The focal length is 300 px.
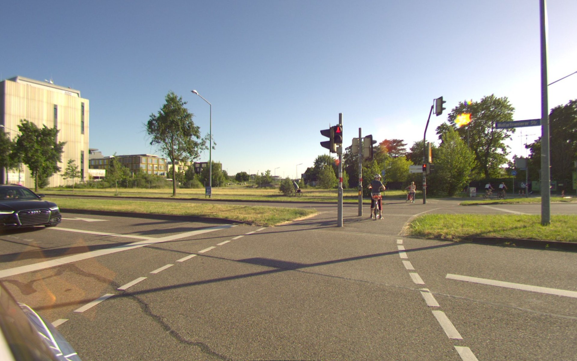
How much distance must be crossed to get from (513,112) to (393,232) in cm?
7100

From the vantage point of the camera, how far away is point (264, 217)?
11424mm

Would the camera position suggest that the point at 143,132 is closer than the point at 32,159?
Yes

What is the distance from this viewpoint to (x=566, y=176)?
1836 inches

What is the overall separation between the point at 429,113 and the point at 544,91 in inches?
387

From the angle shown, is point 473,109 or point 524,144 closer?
point 524,144

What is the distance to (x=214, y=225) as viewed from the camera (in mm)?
10164

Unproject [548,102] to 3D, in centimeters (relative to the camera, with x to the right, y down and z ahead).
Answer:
(730, -206, 829)

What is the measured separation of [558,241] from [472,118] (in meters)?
75.5

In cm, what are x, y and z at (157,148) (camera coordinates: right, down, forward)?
(-1431, -339, 3378)

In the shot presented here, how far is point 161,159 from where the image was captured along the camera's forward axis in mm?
34668

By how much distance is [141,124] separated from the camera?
30.6m

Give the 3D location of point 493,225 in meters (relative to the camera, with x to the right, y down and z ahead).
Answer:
(5.77, 1.24, 8.26)

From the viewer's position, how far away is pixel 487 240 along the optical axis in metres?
6.73

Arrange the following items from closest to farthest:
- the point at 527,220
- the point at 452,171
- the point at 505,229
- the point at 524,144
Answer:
1. the point at 505,229
2. the point at 527,220
3. the point at 452,171
4. the point at 524,144

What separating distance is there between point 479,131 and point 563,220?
6074cm

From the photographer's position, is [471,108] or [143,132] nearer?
[143,132]

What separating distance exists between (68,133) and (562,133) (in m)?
105

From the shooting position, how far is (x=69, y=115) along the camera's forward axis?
7775cm

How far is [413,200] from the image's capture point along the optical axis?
80.5 feet

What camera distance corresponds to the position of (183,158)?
34.0m

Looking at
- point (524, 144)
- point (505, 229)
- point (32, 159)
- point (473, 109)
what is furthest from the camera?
point (473, 109)

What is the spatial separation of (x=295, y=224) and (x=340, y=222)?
155 cm
